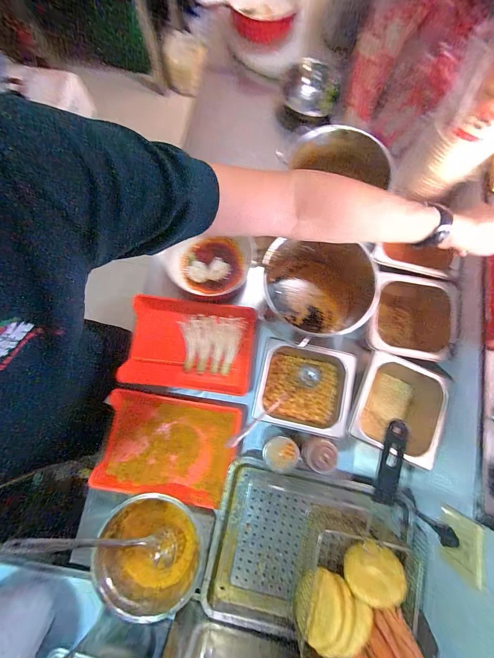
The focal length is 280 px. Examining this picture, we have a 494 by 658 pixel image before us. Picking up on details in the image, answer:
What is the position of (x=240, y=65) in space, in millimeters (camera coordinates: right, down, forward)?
(-21, -865, 927)

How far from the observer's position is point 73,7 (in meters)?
1.697

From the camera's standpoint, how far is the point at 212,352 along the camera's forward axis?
0.698m

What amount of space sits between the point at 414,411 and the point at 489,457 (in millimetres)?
156

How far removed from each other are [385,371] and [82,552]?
716 mm

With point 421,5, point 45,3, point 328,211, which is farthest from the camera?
point 45,3

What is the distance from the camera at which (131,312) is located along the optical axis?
71.3cm

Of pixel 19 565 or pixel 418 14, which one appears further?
pixel 418 14

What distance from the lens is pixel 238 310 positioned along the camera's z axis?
2.284 feet

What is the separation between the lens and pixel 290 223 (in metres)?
0.307

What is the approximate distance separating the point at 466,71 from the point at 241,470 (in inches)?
34.39

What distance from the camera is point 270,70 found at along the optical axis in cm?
88.6

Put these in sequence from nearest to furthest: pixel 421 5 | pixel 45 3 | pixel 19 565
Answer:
pixel 19 565, pixel 421 5, pixel 45 3

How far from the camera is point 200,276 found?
72.8 cm

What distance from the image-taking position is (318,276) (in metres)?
0.674

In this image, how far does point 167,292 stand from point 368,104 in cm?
74.5

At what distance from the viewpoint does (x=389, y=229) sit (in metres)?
0.352

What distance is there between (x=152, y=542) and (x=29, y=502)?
0.249 metres

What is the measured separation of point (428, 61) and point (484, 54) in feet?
0.891

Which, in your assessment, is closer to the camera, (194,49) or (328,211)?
(328,211)

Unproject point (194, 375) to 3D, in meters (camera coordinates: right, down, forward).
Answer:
(-0.127, 0.112, 0.683)

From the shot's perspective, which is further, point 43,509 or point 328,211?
point 43,509

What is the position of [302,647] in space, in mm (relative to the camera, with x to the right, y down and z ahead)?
(96, 548, 487)
